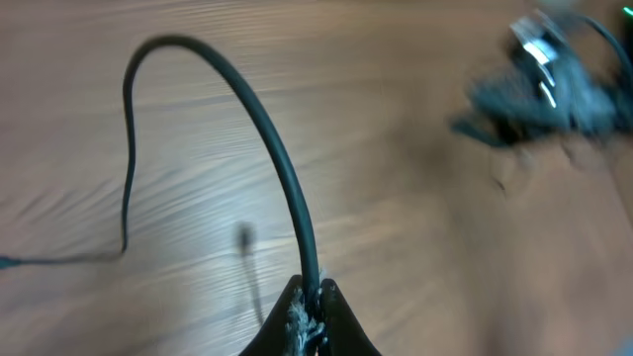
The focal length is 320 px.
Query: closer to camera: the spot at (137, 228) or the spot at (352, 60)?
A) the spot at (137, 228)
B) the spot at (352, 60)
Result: A
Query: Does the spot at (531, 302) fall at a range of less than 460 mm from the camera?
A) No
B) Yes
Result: A
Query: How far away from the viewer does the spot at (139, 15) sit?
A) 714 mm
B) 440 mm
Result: B
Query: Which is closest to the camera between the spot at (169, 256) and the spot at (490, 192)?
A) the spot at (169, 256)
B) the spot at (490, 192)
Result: A
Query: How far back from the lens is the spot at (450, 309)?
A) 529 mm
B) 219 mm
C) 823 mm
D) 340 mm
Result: A
